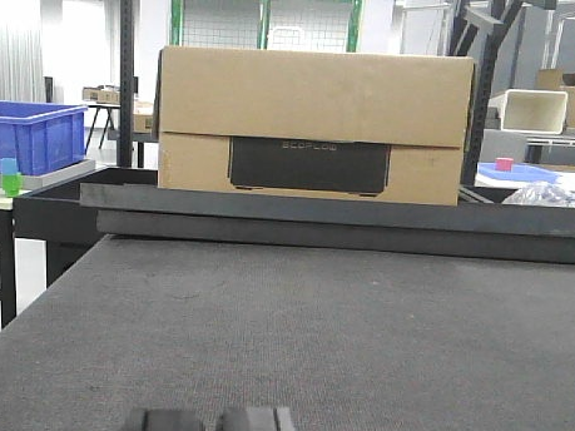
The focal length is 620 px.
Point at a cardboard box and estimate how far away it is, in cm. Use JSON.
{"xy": [378, 134], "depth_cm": 91.8}
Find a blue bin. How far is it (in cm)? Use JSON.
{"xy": [33, 132], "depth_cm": 151.8}
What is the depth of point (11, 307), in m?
1.470
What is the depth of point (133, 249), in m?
0.905
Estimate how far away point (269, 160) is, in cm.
94.0
